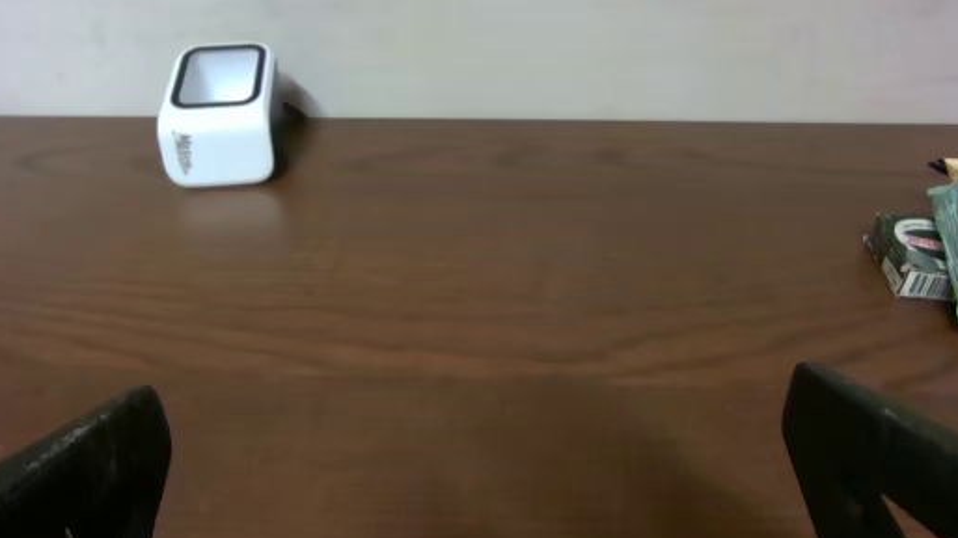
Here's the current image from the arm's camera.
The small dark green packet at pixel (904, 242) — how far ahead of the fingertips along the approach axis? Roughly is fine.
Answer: 27 cm.
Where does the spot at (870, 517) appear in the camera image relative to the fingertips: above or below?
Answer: Below.
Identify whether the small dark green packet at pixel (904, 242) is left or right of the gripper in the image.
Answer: Right!
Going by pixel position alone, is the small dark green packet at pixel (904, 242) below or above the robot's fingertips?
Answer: Above.
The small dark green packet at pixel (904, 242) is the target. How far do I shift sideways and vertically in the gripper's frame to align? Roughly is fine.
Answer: Right: 28 cm, down: 11 cm.
